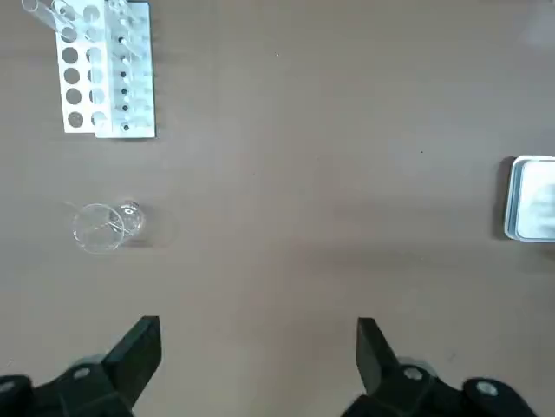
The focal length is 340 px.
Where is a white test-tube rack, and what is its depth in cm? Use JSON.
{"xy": [107, 69], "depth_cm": 47.8}
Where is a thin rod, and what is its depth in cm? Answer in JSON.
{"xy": [120, 228], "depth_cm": 59.8}
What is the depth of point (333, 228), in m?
0.608
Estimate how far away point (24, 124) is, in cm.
57.8
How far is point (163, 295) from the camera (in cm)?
61.9
